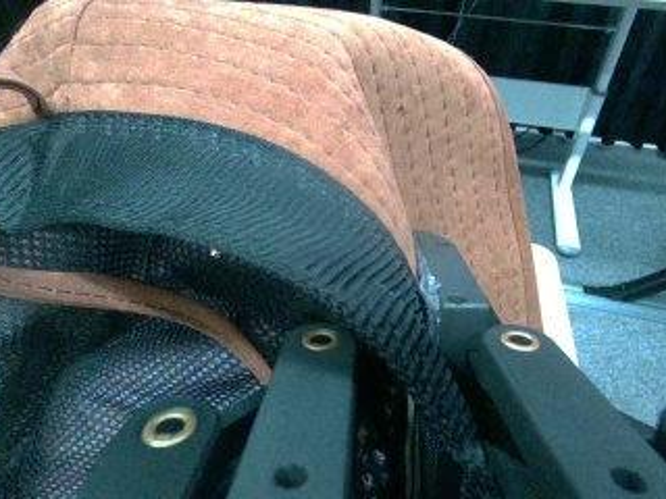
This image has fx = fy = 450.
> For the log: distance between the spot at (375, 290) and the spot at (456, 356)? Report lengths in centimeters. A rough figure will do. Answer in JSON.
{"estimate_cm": 2}
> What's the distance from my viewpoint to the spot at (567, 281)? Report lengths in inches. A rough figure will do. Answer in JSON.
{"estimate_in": 52}
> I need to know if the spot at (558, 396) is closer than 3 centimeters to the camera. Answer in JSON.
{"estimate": false}
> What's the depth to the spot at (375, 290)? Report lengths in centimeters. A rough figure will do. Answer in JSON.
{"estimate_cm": 7}
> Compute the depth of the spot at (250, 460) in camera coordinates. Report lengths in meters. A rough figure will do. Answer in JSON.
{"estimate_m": 0.05}
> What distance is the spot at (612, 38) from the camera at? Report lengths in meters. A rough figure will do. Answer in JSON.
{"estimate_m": 1.31}
